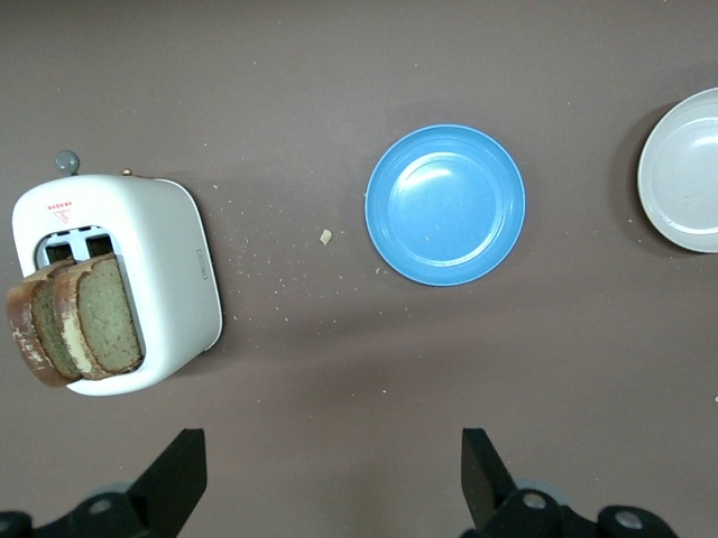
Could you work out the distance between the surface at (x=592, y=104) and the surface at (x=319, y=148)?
13.7 inches
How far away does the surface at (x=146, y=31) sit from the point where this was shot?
21.3 inches
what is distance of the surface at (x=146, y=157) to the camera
22.1 inches
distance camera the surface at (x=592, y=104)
21.3 inches
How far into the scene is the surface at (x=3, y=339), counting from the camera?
23.7 inches
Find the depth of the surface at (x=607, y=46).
20.9 inches
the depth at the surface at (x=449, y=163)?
21.4 inches
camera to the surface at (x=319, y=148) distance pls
21.9 inches
